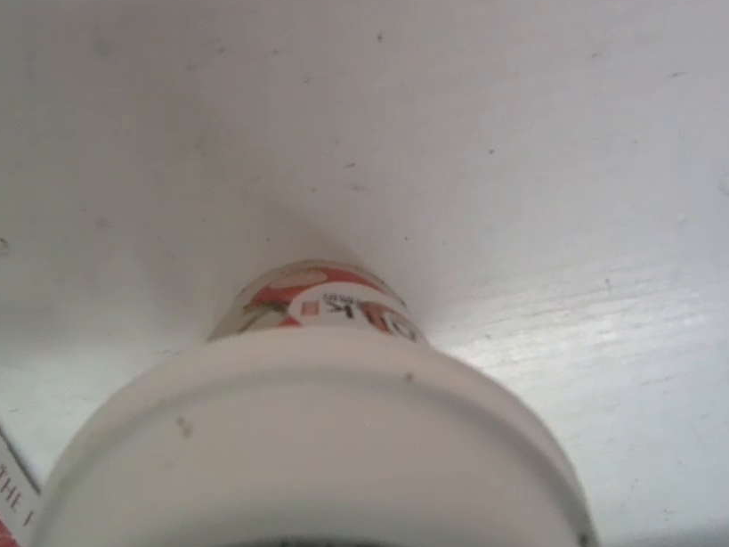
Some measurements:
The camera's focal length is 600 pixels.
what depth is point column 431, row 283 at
129 millimetres

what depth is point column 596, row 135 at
121 millimetres

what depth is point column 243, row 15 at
110 millimetres

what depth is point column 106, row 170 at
117 millimetres

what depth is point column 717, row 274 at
132 millimetres

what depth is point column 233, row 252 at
124 millimetres

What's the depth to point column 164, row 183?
119 millimetres

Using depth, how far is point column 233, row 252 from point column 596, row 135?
76 millimetres

